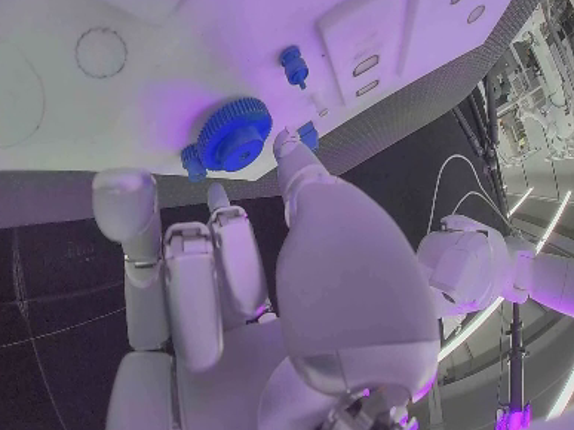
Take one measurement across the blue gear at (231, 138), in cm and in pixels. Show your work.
Real size ≈ 5.8 cm
Opposite edges: (205, 165), (265, 105)
Apparent size = √((265 − 205)² + (165 − 105)²) = 85 px
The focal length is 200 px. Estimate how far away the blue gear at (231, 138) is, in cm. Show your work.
Depth = focal length × real size ÷ apparent size = 200 × 5.8 ÷ 85 = 13.6 cm
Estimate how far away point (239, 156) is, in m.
0.149
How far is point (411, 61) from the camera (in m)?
0.152
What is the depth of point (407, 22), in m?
0.105
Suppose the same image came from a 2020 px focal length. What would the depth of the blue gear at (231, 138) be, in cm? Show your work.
Depth = focal length × real size ÷ apparent size = 2020 × 5.8 ÷ 85 = 137.8 cm
